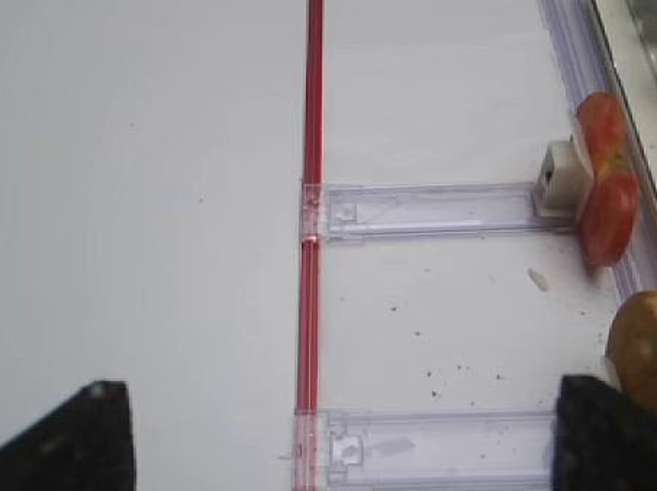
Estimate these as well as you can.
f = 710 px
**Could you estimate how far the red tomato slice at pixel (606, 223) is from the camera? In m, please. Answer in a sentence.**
The distance from the camera to the red tomato slice at pixel (606, 223) is 0.346 m.

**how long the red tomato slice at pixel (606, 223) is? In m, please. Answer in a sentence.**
The longest visible dimension of the red tomato slice at pixel (606, 223) is 0.049 m.

